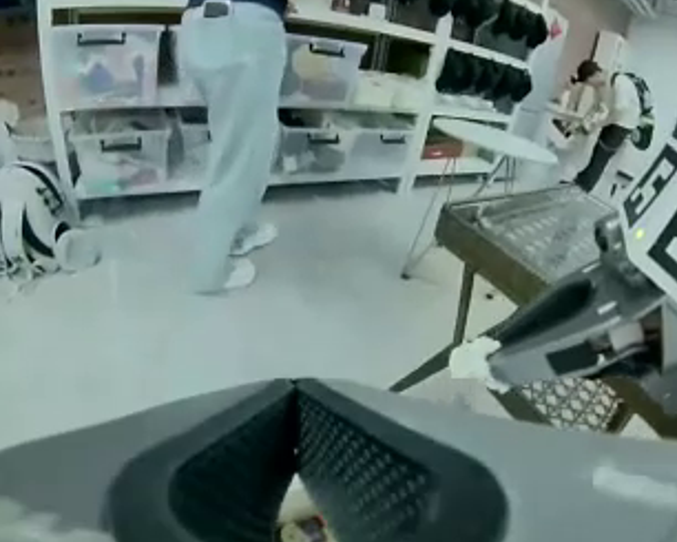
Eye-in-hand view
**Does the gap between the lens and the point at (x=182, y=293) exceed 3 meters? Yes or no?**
No

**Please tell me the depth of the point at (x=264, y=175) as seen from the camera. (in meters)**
0.955 meters

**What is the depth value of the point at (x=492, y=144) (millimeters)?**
1045 millimeters

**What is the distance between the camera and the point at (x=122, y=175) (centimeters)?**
120.3 centimeters

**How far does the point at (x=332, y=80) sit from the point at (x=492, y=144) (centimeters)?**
76.7 centimeters

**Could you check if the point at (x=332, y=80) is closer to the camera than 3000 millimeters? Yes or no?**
Yes

